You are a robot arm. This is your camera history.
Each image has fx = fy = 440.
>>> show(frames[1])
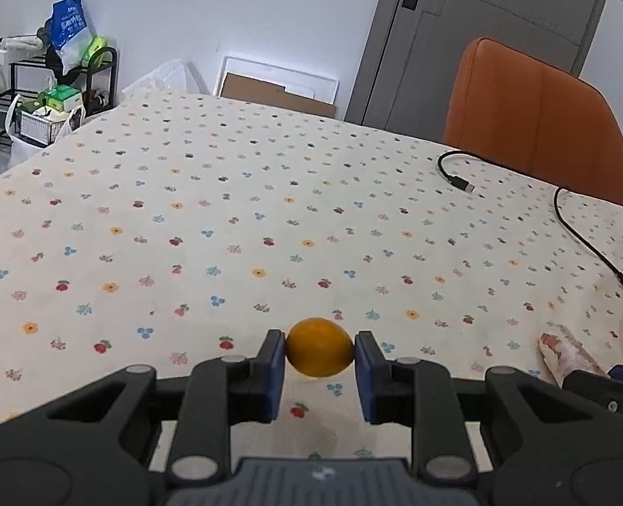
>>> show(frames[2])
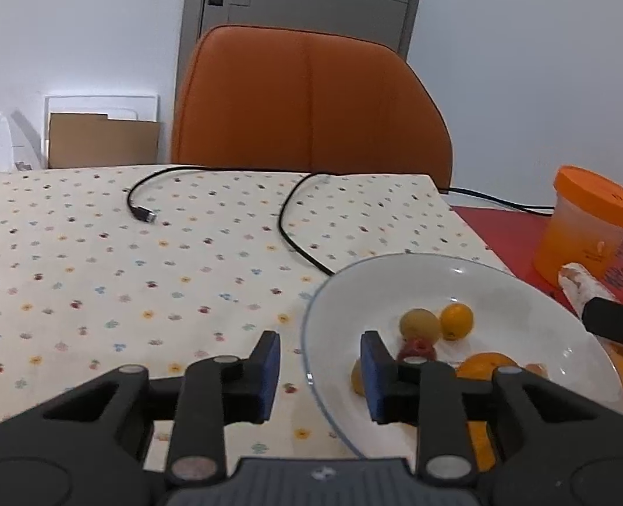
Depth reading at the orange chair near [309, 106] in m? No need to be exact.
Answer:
about 0.65 m
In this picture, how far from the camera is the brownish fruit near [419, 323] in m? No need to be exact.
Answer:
about 0.27 m
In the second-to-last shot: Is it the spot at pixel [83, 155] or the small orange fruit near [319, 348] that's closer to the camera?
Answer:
the small orange fruit near [319, 348]
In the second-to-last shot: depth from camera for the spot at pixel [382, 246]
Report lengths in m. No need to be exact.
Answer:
about 0.30 m
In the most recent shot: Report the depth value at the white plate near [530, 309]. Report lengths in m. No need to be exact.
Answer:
about 0.29 m
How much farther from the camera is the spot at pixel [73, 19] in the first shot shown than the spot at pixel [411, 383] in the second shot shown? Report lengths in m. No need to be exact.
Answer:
1.27 m
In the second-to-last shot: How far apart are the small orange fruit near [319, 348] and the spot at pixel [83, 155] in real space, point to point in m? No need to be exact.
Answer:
about 0.27 m
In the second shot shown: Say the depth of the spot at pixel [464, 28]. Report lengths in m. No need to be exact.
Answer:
about 1.25 m
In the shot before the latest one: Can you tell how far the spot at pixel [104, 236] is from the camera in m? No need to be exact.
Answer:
about 0.24 m
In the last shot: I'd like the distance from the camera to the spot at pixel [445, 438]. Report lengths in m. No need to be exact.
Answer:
about 0.07 m
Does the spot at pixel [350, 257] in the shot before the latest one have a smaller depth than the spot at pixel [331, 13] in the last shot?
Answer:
yep
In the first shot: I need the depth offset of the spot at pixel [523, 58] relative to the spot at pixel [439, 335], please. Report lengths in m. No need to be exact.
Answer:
about 0.39 m
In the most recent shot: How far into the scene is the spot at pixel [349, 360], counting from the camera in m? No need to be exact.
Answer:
about 0.25 m
